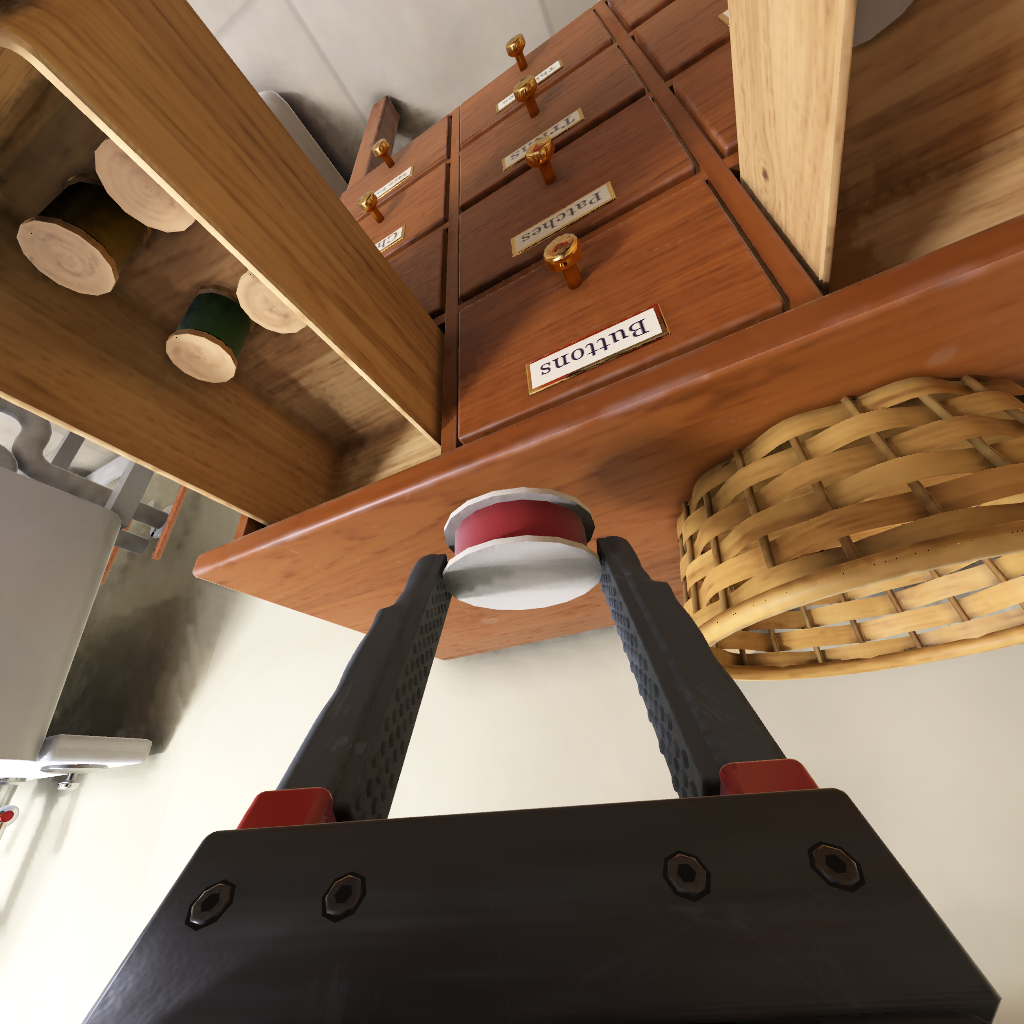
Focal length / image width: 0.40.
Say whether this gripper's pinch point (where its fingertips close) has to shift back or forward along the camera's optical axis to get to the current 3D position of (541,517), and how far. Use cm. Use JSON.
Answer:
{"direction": "back", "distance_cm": 2.4}

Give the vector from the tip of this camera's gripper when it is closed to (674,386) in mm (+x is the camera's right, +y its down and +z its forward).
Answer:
(55, -66, -6)

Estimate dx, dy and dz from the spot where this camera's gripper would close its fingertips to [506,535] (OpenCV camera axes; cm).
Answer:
(-0.6, -1.3, -2.8)

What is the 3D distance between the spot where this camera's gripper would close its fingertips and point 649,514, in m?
0.10

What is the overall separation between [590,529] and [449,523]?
0.170ft

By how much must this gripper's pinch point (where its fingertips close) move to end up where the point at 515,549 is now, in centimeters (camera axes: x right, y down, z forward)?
(-0.3, -0.9, -3.0)

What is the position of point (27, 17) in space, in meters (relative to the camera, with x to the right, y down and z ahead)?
(-0.120, -0.122, 0.110)

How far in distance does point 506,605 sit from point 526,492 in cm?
5.2

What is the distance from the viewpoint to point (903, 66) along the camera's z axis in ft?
0.62

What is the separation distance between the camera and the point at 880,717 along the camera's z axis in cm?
29.9

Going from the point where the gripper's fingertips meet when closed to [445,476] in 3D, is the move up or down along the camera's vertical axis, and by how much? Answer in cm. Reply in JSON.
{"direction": "up", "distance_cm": 3.6}

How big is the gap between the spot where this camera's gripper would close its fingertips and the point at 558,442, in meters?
0.05

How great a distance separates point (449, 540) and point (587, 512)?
5.2 centimetres

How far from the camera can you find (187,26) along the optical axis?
157 mm

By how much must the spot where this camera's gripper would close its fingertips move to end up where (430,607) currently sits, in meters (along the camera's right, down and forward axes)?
(-0.029, 0.009, -0.032)

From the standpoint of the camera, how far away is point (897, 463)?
0.14 metres

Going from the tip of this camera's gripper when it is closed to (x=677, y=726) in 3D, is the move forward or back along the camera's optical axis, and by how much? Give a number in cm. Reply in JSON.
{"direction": "back", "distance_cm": 8.8}

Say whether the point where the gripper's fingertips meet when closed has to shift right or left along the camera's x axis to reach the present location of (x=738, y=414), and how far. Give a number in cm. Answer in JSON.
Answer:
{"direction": "right", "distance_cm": 8.5}

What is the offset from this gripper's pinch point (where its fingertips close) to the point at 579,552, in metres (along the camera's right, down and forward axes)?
(0.017, -0.007, -0.027)

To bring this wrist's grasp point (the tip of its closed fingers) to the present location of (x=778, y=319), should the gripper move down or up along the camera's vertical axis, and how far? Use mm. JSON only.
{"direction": "up", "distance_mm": 86}
